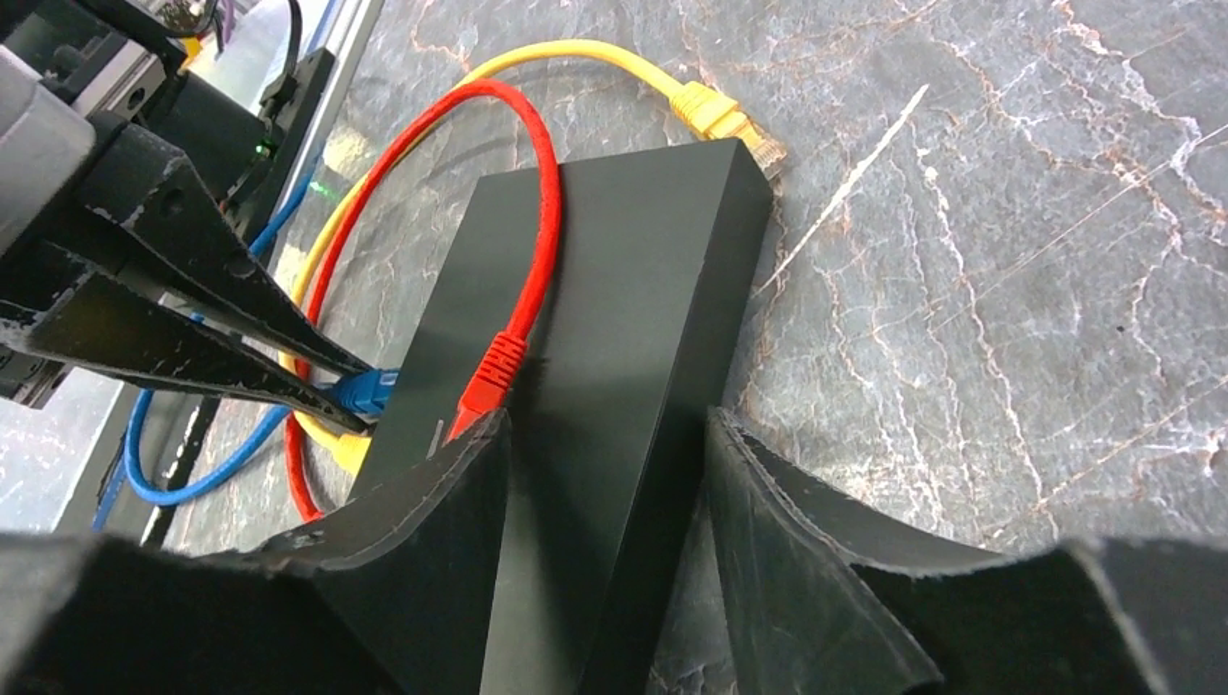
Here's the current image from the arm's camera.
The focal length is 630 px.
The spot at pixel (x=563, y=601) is 2.3cm above the tabletop.
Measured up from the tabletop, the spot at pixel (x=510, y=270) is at 2.5cm.
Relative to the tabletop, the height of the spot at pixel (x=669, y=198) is 2.5cm.
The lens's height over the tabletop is 13.6cm.
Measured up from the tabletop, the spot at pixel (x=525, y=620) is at 2.3cm.
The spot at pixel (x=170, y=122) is 6.4cm above the tabletop.
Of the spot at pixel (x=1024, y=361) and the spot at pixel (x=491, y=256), the spot at pixel (x=491, y=256) is higher.
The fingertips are 1.9cm off the tabletop.
